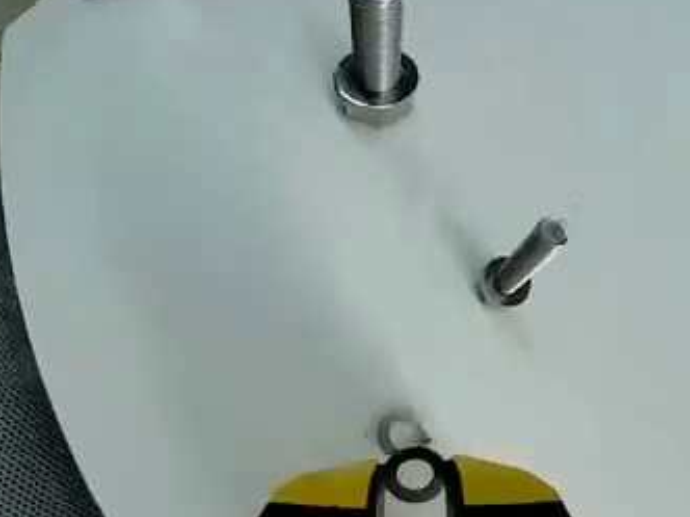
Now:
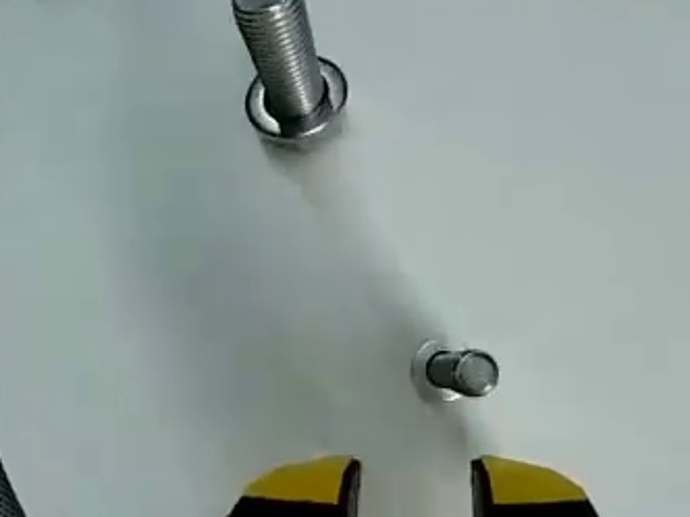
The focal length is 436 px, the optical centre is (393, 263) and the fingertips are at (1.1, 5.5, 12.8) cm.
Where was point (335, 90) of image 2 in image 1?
[407, 75]
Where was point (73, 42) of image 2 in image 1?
[136, 40]
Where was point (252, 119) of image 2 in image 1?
[338, 95]
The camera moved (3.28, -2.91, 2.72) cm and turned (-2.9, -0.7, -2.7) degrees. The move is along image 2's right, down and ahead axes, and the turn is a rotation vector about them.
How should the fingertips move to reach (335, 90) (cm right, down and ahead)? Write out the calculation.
Same point in image 1: (407, 75)
Lens distortion: small
With the camera's turn undone = (407, 75) rotated by (2.9, 0.7, 2.7) degrees = (422, 49)
Shift in x = 422 - 335 = 87 px
Pixels from centre = 422 - 393 = 29 px
Depth = (focal length * move right - pixels from centre * move ahead) / shift = (436 * 3.28 - 29 * 2.72) / 87 = (1430.08 - 78.88) / 87 = 1351.2 / 87 = 15.5 cm
Right of the camera ~ -2.2 cm
Down from the camera ~ -6.6 cm
Offset = (right, down, depth) - fingertips = (-2.2, -6.6, 15.5) - (1.1, 5.5, 12.8) = (-3.3, -12.1, 2.7) cm
Between the fingers? no
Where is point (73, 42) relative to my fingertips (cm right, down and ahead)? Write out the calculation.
Same point in image 1: (136, 40)
Lens distortion: too large to triangulate
Depth ~ 17.3 cm
Right of the camera ~ -18.1 cm
Down from the camera ~ -12.5 cm
Offset = (right, down, depth) - fingertips = (-18.1, -12.5, 17.3) - (1.1, 5.5, 12.8) = (-19.2, -18.0, 4.5) cm
Between the fingers? no
